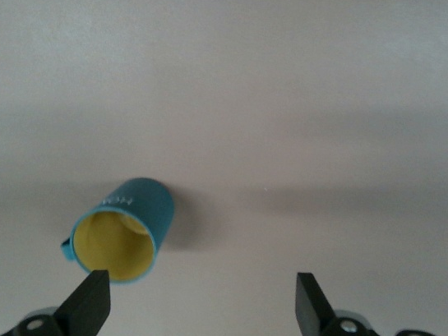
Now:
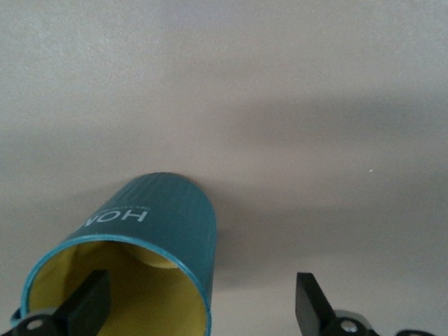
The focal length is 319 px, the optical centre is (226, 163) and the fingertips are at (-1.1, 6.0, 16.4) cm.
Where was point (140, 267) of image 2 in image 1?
[128, 233]
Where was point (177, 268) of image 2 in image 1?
[147, 234]
